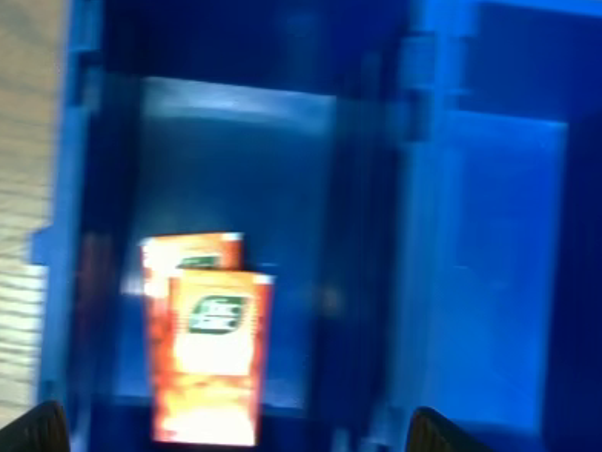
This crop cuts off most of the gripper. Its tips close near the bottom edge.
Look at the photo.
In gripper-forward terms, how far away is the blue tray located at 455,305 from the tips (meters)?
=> 0.118 m
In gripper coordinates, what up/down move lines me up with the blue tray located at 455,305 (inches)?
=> 1.6 in down
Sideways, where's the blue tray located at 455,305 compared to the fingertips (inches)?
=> 3.6 in right
